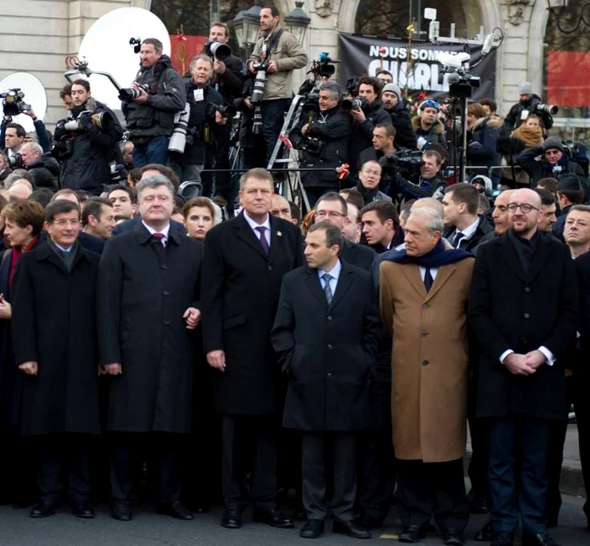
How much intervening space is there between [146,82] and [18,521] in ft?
21.3

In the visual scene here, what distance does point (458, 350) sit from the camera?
28.0ft

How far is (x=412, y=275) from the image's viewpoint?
864 centimetres

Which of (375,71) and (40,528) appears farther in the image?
(375,71)

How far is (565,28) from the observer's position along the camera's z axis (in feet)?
97.7

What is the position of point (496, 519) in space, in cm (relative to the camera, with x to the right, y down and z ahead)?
(118, 144, 832)

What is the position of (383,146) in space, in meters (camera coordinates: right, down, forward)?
(0.84, -1.22, 13.65)

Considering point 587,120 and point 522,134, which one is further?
point 587,120

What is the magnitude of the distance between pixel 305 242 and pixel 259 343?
0.70m

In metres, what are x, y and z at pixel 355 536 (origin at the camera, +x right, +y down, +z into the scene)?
(0.36, 1.57, 8.50)

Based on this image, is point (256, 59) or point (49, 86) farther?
point (49, 86)

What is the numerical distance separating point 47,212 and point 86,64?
6656mm

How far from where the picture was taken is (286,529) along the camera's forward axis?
342 inches

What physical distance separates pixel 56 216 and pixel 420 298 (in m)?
2.35

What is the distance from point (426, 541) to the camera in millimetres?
8523

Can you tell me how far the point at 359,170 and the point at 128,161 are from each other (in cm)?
311

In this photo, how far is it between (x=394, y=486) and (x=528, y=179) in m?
7.27

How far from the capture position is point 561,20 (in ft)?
96.8

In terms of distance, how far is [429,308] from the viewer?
855cm

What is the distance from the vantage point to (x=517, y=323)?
8.34 metres

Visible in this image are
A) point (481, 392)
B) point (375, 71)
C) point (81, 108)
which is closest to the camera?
point (481, 392)

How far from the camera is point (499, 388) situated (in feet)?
27.3

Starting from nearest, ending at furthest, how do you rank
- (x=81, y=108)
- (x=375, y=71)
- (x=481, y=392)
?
(x=481, y=392)
(x=81, y=108)
(x=375, y=71)
